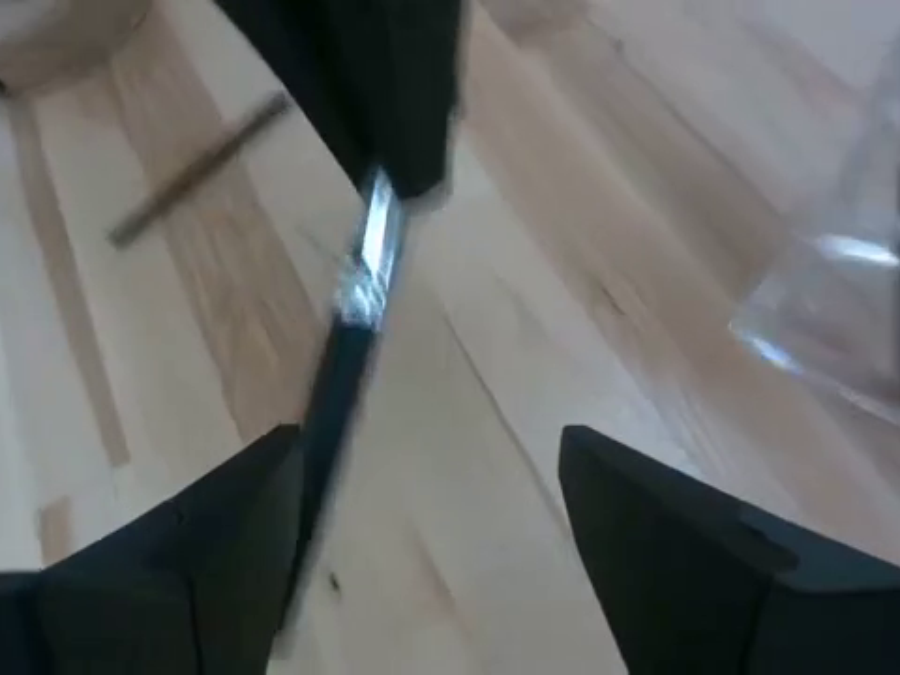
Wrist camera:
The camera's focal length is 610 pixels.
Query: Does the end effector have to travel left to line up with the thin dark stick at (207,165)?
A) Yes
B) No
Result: A) Yes
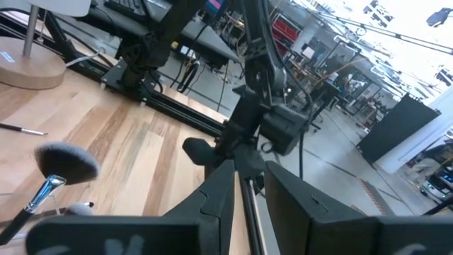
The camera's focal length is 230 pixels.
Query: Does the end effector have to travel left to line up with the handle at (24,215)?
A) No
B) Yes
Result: B) Yes
